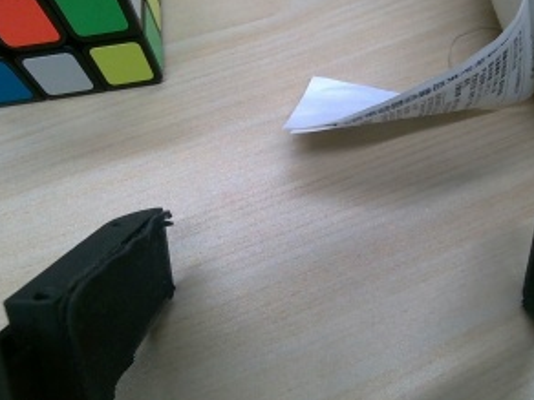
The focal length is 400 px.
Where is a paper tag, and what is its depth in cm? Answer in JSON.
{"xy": [491, 83], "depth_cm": 10.8}
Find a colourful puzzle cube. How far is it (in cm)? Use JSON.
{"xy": [30, 44], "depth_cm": 10.8}
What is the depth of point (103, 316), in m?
0.064
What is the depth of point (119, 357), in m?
0.069
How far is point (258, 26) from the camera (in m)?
0.143
